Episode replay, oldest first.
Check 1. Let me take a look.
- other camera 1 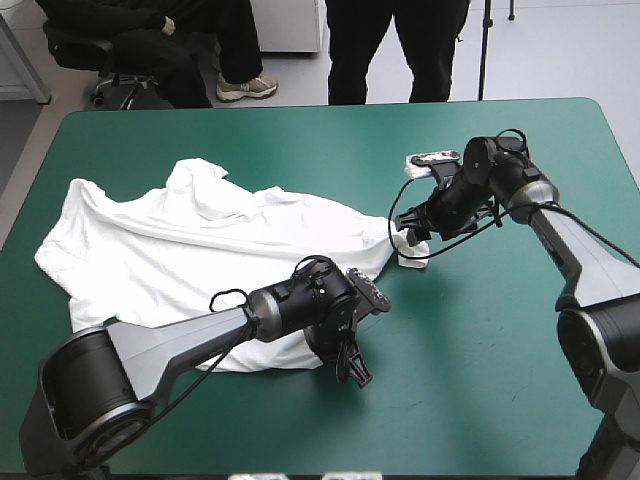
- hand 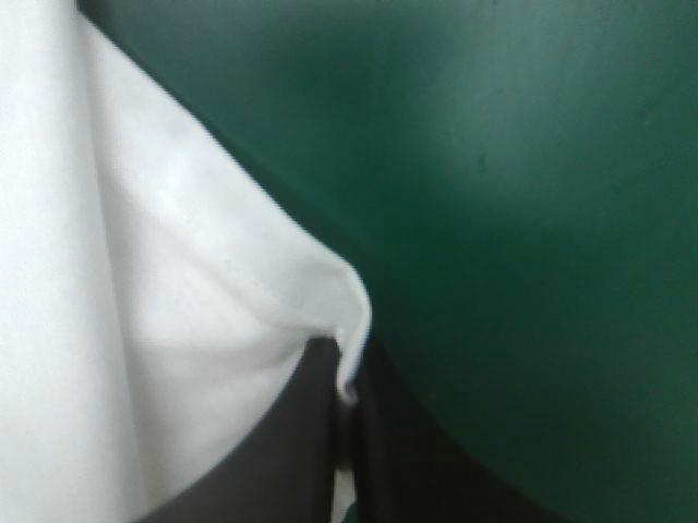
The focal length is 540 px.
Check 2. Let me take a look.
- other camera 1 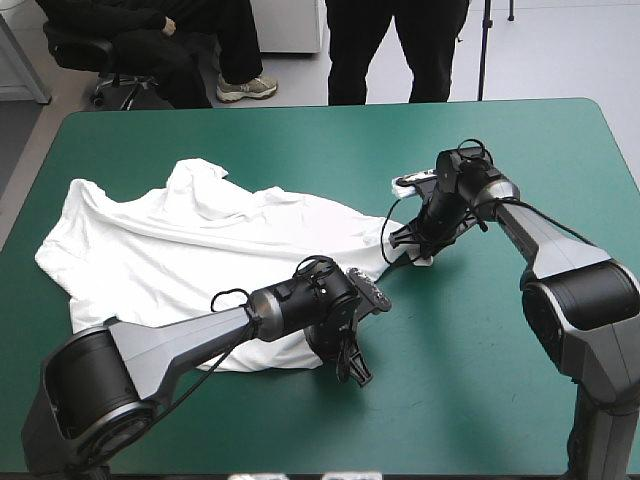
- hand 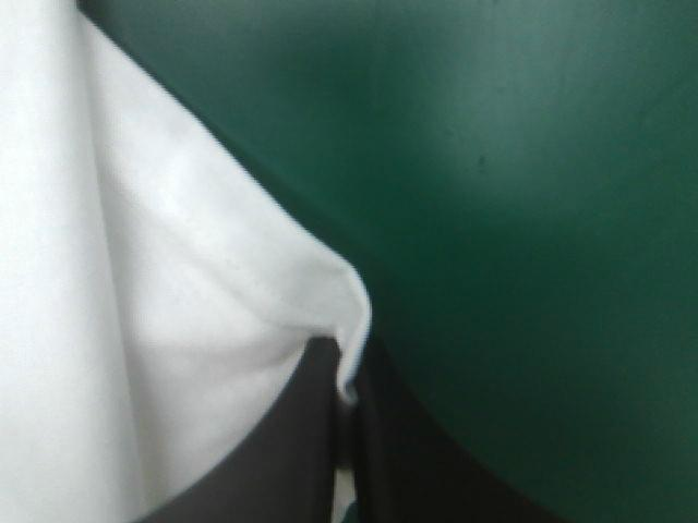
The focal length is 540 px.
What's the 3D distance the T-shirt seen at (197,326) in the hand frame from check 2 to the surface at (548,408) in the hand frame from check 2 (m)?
0.083 m.
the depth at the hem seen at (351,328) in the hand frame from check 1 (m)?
0.117 m.
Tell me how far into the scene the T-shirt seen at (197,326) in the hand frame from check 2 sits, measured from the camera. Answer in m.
0.120 m.
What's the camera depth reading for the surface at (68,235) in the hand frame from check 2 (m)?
0.113 m.
